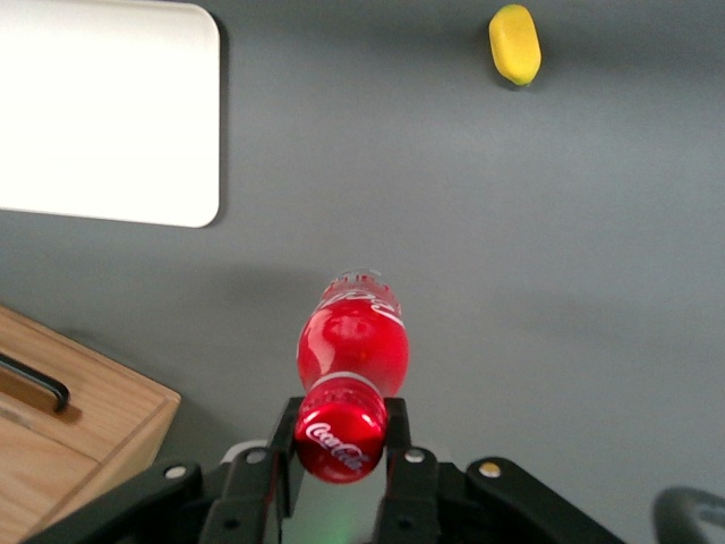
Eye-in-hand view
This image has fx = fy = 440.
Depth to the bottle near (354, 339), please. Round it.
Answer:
approximately 0.18 m
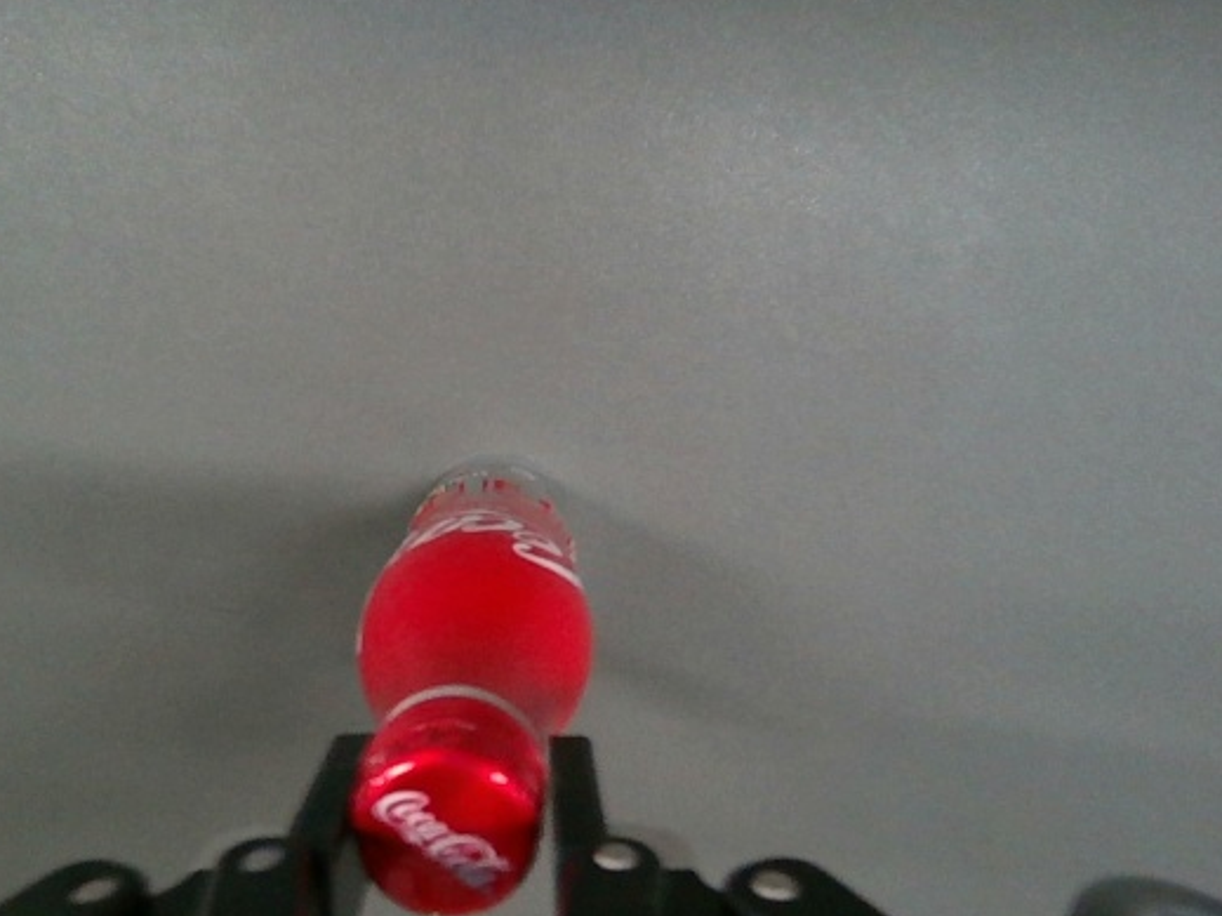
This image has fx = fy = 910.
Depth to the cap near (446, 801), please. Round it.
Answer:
approximately 0.12 m
